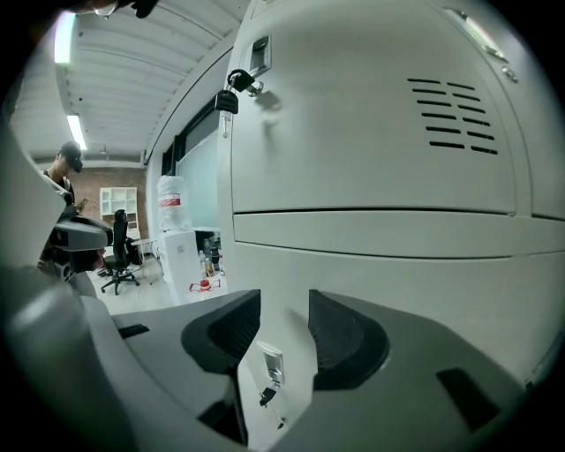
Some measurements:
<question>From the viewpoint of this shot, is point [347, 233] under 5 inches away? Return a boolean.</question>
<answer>true</answer>
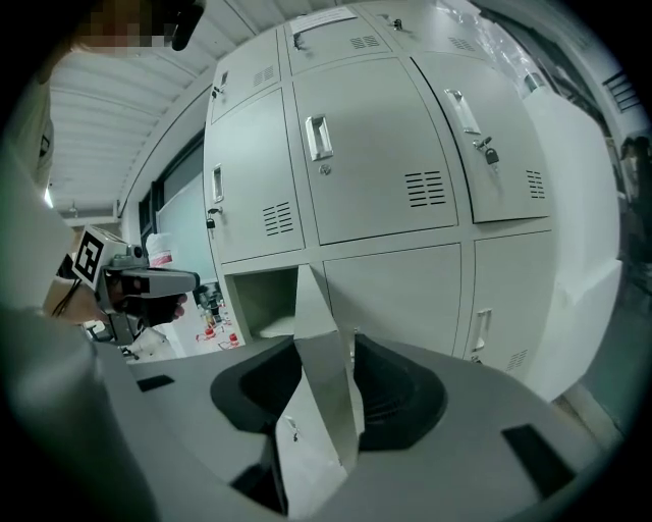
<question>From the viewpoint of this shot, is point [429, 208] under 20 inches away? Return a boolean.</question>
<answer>true</answer>
